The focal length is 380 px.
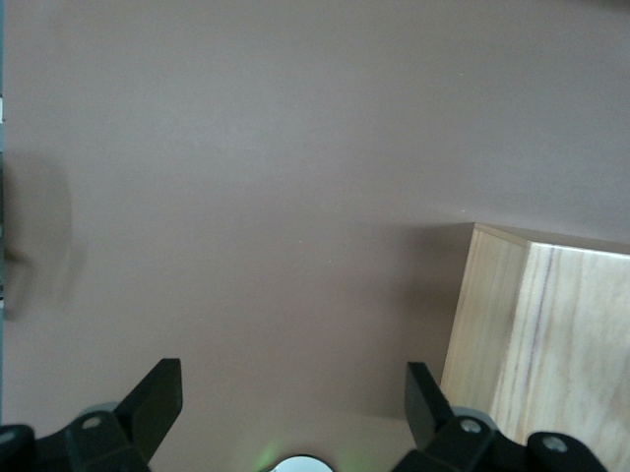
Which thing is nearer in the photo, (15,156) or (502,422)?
(502,422)

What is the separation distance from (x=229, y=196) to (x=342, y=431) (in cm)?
52.0

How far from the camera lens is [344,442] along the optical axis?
775 millimetres

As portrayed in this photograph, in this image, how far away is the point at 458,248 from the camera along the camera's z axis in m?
0.698

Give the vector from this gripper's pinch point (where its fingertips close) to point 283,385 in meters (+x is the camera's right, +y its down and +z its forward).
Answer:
(-0.058, 0.230, 0.599)

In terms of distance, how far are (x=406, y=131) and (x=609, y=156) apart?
0.356 meters

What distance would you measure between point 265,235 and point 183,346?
0.934ft

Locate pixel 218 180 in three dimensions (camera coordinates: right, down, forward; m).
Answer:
(-0.185, -0.111, 0.705)

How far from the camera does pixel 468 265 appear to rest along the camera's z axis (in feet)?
2.283

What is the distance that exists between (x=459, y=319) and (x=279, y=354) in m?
0.351

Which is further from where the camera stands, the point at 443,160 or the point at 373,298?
the point at 373,298

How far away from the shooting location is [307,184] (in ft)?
2.285

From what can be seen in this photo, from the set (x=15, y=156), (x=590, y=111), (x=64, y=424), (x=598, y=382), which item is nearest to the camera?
(x=598, y=382)

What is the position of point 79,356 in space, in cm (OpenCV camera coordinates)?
(-49.3, 24.0, 78.1)

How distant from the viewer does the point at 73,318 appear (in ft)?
2.519

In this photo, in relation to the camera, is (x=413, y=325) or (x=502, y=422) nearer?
(x=502, y=422)

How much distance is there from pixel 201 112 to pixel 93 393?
621 millimetres

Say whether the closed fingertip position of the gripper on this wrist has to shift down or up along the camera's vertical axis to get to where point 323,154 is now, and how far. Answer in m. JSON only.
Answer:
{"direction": "up", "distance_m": 0.216}

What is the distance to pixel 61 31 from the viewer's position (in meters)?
0.680

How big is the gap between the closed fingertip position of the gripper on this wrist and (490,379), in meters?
0.474

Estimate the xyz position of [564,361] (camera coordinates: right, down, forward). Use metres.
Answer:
(0.327, 0.161, 0.502)

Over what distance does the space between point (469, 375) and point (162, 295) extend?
579mm

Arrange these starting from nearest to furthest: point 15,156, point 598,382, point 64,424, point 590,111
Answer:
point 598,382 → point 590,111 → point 15,156 → point 64,424

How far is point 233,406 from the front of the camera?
2.551 feet

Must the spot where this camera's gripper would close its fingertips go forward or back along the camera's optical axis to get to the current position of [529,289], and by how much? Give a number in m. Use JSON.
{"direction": "forward", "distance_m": 0.324}

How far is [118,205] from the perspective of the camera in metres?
0.724

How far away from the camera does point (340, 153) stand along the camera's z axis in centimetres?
68.4
